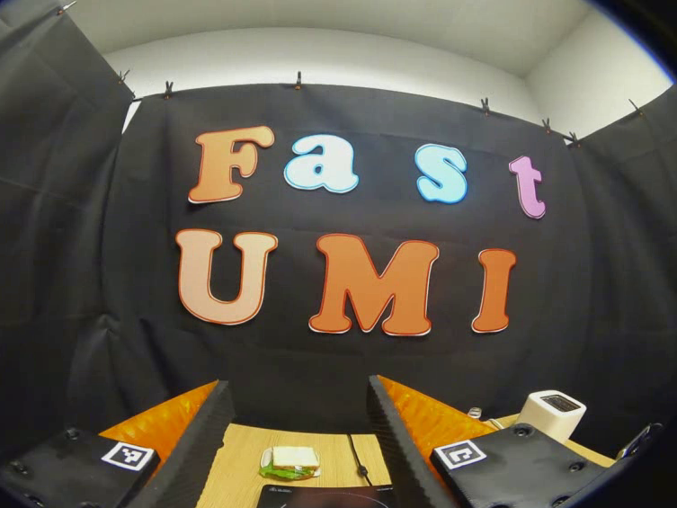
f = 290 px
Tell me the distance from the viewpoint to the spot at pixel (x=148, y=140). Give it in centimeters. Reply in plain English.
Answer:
I'd say 79.5 cm.
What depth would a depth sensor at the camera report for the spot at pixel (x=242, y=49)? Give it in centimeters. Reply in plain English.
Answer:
The camera is 102.8 cm from the spot at pixel (x=242, y=49).
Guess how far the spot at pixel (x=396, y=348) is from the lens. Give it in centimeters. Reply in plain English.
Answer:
72.9 cm, roughly.
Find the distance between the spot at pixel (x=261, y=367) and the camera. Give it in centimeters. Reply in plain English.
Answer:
It's 68.7 cm away.
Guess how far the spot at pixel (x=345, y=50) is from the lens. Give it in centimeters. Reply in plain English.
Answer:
It's about 107.0 cm away.
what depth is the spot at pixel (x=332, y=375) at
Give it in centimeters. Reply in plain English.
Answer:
It's 70.6 cm away.
